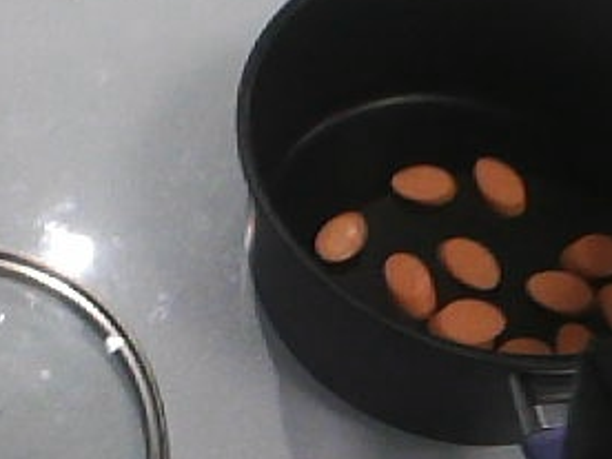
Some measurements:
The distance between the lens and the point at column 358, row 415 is 39.0 centimetres.
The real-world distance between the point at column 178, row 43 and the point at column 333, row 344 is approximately 18.2 centimetres.
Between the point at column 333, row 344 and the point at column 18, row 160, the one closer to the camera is the point at column 333, row 344.
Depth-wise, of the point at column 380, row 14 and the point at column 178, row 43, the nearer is the point at column 380, row 14.
